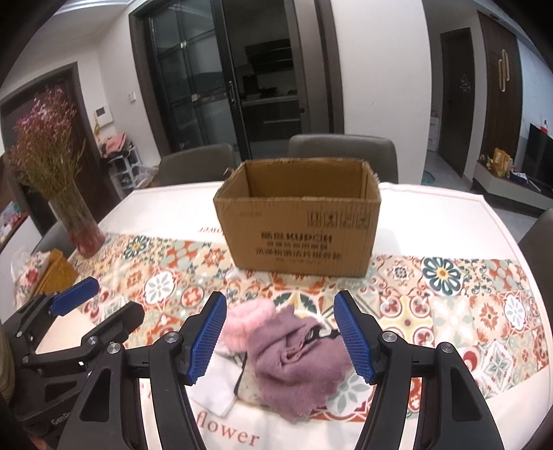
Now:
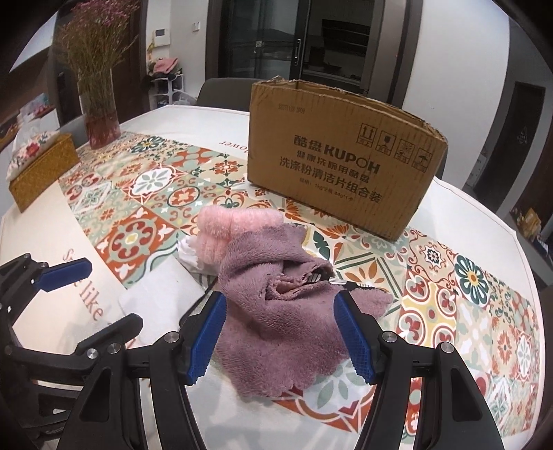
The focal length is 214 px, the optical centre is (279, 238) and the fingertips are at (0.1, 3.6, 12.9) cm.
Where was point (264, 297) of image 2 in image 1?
[281, 365]
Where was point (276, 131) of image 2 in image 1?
[245, 231]
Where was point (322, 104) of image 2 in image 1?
[273, 207]
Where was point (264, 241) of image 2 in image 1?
[269, 330]
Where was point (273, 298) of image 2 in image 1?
[286, 364]
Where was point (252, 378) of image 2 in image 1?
[291, 409]
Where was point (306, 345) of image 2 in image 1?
[315, 383]
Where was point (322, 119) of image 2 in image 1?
[276, 217]
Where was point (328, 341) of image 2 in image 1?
[326, 377]
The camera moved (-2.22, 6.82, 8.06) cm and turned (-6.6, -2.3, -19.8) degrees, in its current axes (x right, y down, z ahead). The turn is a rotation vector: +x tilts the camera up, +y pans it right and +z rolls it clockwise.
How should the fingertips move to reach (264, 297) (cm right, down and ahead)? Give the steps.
In image 1: (281, 365)
Lens distortion: too large to triangulate
Depth by eye ≈ 13.4 cm
Right of the camera = (x − centre x) × depth ÷ focal length = (264 − 279) × 13.4 ÷ 214 = -0.9 cm
Down from the camera = (y − centre y) × depth ÷ focal length = (297 − 238) × 13.4 ÷ 214 = 3.7 cm
Offset = (right, down, depth) − fingertips = (-0.9, 3.7, 13.4) − (0.1, 3.6, 12.9) = (-1.0, 0.1, 0.5) cm
Between the fingers? yes
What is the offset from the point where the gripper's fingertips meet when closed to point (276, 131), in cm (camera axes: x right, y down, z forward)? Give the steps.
In image 1: (245, 231)
Lens distortion: too large to triangulate
Depth by eye ≈ 23.1 cm
Right of the camera ≈ -0.4 cm
Down from the camera ≈ -12.8 cm
Offset = (right, down, depth) − fingertips = (-0.4, -12.8, 23.1) − (0.1, 3.6, 12.9) = (-0.5, -16.4, 10.2) cm
Between the fingers? no
